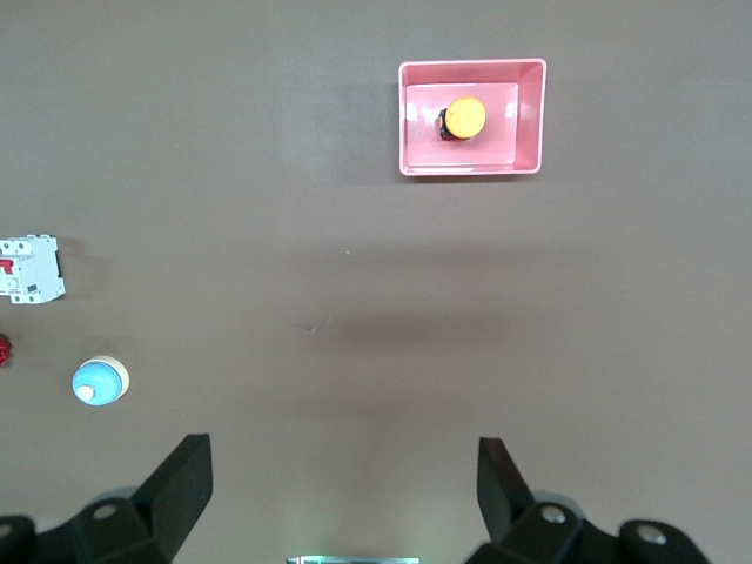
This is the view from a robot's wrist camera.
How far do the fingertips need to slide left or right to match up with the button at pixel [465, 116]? Relative to the jaws, the side-to-side position of the button at pixel [465, 116] is 0.098 m right.
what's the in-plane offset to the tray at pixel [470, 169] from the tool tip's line To line the gripper up with the tray at pixel [470, 169], it should move 0.116 m right and 0.146 m up.
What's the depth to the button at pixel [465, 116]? The camera is separated from the button at pixel [465, 116] by 0.442 m.
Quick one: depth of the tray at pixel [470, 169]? The estimated depth of the tray at pixel [470, 169] from the camera is 0.506 m.
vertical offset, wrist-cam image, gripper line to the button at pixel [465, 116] Aligning the fingers with the button at pixel [465, 116], as seen in the wrist camera, takes a vertical move of 0.189 m up.
